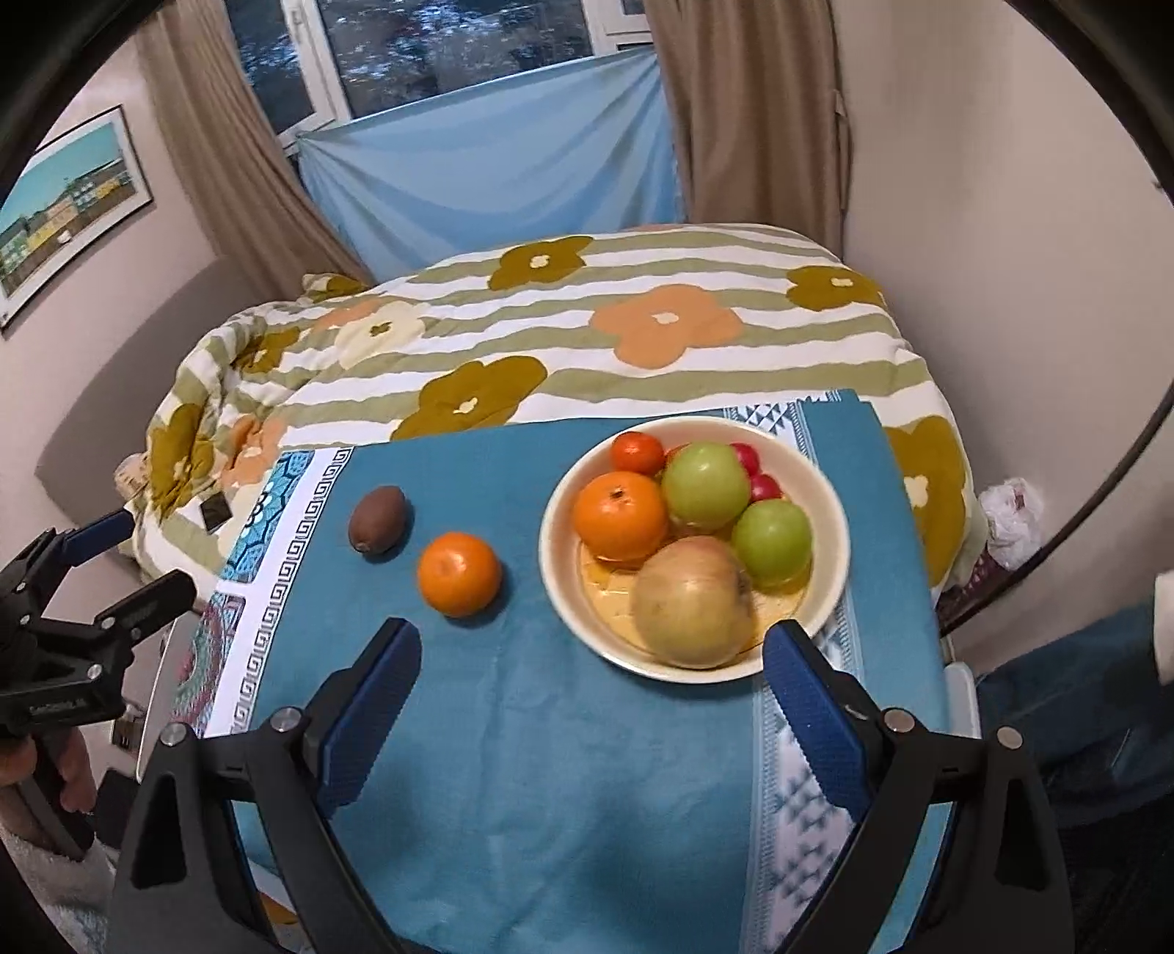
Operator: Which side, right or left, should the arm veer to deliberately nudge the brown kiwi? Return JSON.
Robot: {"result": "left"}
Operator: If the yellowish apple and the loose orange seen at (461, 573) were accidentally swapped, on which side of the yellowish apple would the loose orange seen at (461, 573) then be, right or left? Return JSON.
Robot: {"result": "right"}
Operator: Turn the picture a full 360 degrees. Is the yellowish apple now to the left or right of the brown kiwi? Return JSON.
Robot: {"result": "right"}
Operator: If a printed copy of the photo were rotated by 180 degrees once, where would the dark phone be, right or left? Return JSON.
Robot: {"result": "right"}
Operator: Suppose someone at the camera is told the loose orange seen at (461, 573) is leftward of the dark phone. Were they told the truth? Return JSON.
Robot: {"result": "no"}
Operator: If you covered the left half of this photo with your hand, would most of the cream bowl seen at (833, 514) still be visible? Return JSON.
Robot: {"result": "yes"}
